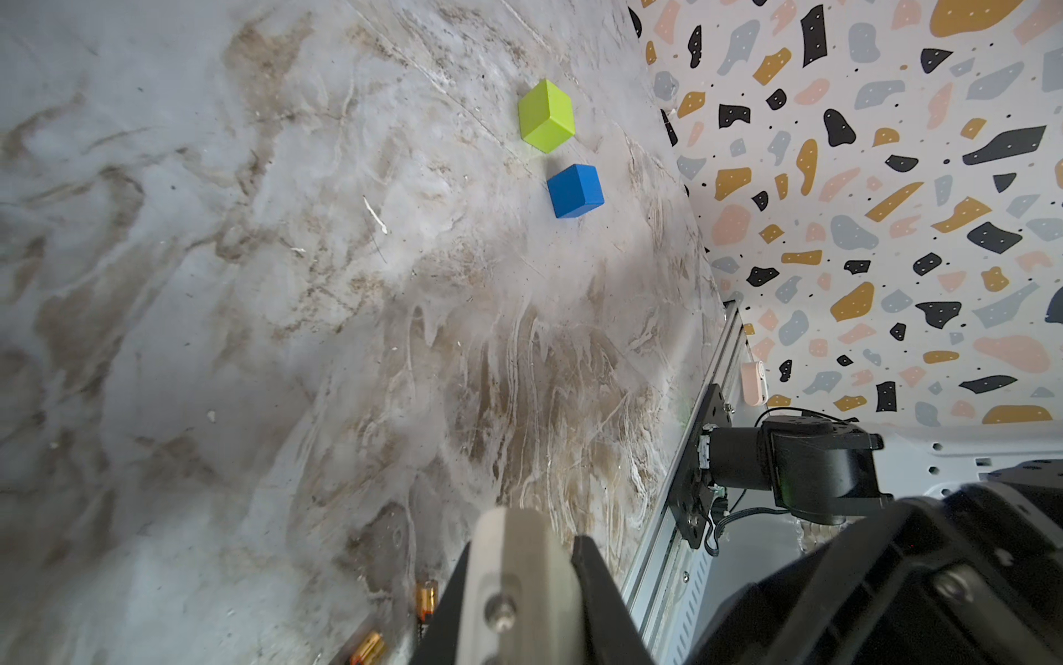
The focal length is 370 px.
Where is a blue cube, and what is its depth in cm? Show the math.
Location: (573, 190)
Endpoints: (551, 197), (600, 184)
Apparent span = √((600 − 551)² + (197 − 184)²) = 51 px
Real span ≈ 4.0 cm
Depth = focal length × real span ÷ apparent span = 370 × 4.0 ÷ 51 = 29.0 cm
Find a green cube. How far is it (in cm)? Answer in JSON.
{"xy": [546, 115], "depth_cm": 27.1}
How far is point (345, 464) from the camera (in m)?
0.167
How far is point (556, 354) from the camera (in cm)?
28.1
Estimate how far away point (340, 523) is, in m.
0.162
